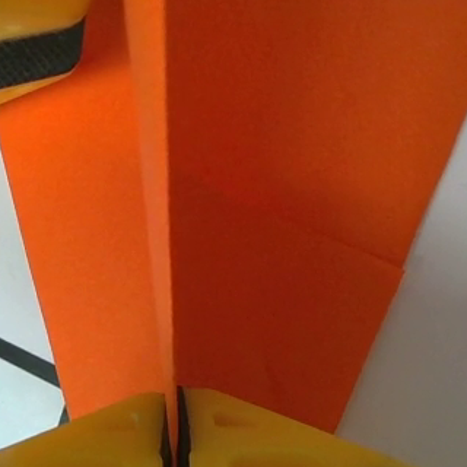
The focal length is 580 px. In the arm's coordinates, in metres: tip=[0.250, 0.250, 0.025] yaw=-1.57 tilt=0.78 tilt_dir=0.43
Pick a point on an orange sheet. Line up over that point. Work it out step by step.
Orange sheet: pixel (225, 188)
Spot straight below the gripper: (210, 410)
Gap right in the picture ≈ 0.006 m
Gap up in the picture ≈ 0.041 m
Picture right, in the arm's axes = (cos(yaw), sin(yaw)) = (cos(-1.57), sin(-1.57)) = (0.001, -1.000)
Picture up, in the arm's axes = (-sin(yaw), cos(yaw)) = (1.000, 0.001)
Move = gap right * picture right + gap up * picture up = 0.006 * (0.001, -1.000) + 0.041 * (1.000, 0.001) = (0.041, -0.006) m
Target = tip + move = (0.250, 0.250) + (0.041, -0.006) = (0.291, 0.244) m
Distance to move = sqrt(0.041^2 + (-0.006)^2) = 0.041 m
Lined up already (within 0.02 m)? 0.041 >= 0.02, so no
